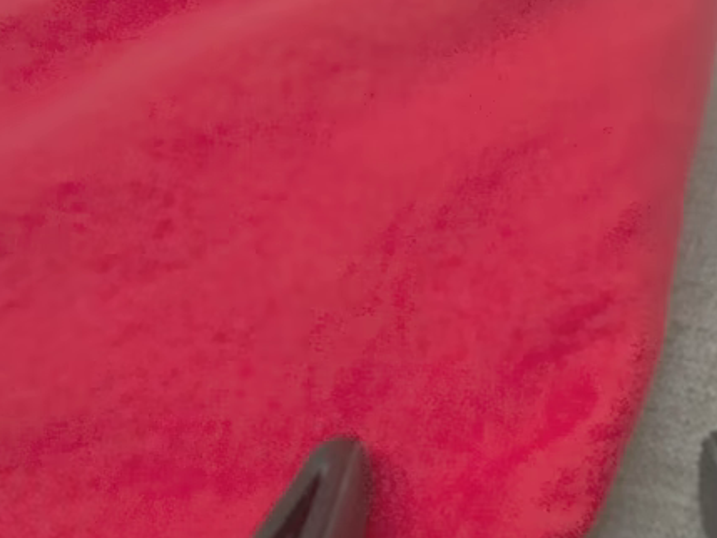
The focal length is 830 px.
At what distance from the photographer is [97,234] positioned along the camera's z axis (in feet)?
0.47

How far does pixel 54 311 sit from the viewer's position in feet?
0.46

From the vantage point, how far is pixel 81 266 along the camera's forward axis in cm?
14.3

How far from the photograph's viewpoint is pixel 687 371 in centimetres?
10.4

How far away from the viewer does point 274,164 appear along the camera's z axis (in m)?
0.14
